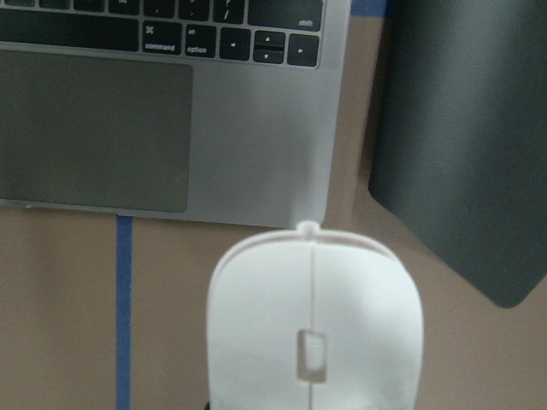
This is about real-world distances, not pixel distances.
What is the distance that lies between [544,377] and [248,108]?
10.87 inches

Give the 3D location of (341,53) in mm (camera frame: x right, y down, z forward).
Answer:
(39, -88, 228)

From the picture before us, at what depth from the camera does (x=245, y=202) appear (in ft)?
0.806

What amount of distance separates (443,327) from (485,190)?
9.6 cm

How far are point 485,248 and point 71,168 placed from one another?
26.5 centimetres

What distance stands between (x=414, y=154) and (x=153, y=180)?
0.527 ft

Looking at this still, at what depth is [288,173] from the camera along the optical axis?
0.242m

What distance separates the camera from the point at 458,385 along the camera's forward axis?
27.8 cm

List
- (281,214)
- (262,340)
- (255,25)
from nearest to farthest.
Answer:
(262,340), (255,25), (281,214)

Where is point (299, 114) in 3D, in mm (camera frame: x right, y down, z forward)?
(15, -54, 234)

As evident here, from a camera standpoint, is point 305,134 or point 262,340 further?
point 305,134

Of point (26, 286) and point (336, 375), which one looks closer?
point (336, 375)

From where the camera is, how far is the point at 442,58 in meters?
0.232

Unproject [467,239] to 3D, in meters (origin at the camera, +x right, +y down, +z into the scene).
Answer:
(0.125, 0.021, 0.255)

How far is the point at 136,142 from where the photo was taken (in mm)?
238

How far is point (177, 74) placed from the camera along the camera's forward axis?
0.229m

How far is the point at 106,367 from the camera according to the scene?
0.273m

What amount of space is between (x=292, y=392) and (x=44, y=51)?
22.4 centimetres

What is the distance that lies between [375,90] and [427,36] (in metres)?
0.041

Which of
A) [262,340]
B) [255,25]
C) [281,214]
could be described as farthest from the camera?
[281,214]

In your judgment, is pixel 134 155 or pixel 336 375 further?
pixel 134 155

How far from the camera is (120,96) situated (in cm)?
23.2

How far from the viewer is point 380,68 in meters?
0.234
